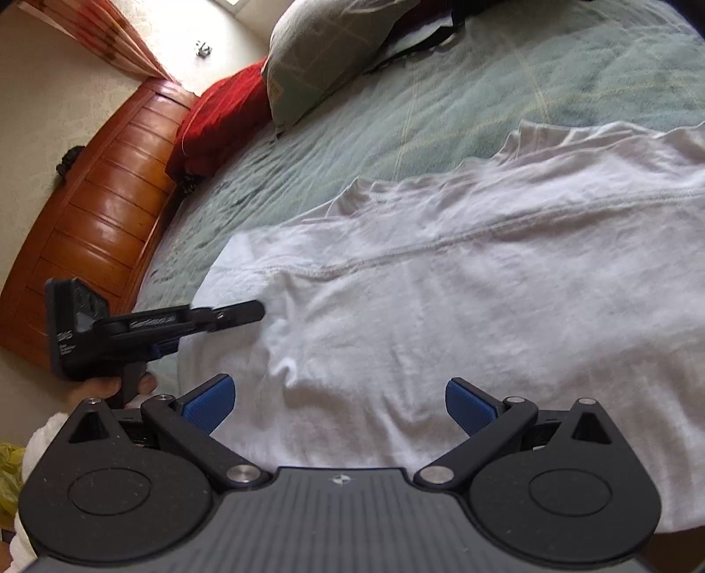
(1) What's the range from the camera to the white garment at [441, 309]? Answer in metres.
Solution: Around 0.201 metres.
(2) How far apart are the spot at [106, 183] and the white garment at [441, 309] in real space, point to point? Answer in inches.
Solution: ~55.7 inches
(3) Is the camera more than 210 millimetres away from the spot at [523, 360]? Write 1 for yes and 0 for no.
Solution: 0
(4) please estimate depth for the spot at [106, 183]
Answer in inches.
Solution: The camera is 40.4 inches from the spot at [106, 183].
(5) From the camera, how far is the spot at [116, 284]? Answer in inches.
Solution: Maybe 40.2 inches.
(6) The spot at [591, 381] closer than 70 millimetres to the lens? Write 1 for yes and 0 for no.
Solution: 0
